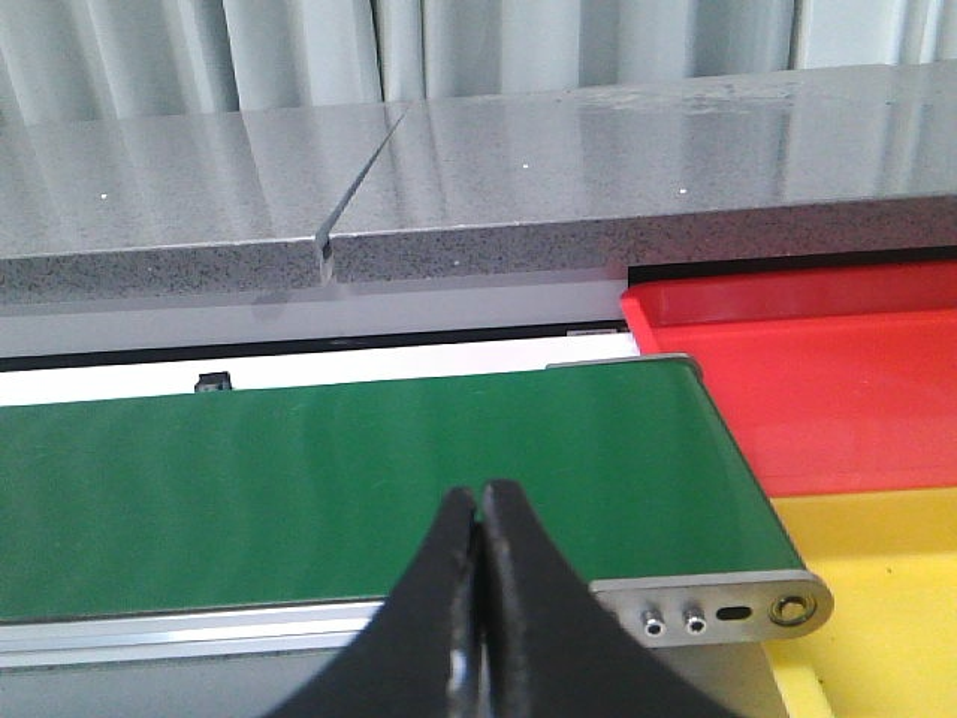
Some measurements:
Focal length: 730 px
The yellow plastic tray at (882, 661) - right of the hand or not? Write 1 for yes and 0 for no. 1
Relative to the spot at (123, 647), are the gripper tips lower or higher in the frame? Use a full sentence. The gripper tips are higher in the frame.
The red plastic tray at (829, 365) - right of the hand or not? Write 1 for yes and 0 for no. 1
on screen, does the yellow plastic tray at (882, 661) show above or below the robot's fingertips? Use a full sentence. In the photo, the yellow plastic tray at (882, 661) is below the robot's fingertips.
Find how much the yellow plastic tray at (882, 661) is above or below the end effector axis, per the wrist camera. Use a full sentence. To bring the jaws onto the yellow plastic tray at (882, 661) vertically in the wrist view, the gripper should travel 14.8 cm down.
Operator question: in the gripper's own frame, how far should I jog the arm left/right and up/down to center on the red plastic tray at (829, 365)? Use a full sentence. To center the red plastic tray at (829, 365) on the tool axis, the gripper moves 23.0 cm right and 11.7 cm down.
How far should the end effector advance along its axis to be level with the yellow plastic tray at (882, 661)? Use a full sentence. The approach-axis offset between the TCP and the yellow plastic tray at (882, 661) is 13.1 cm.
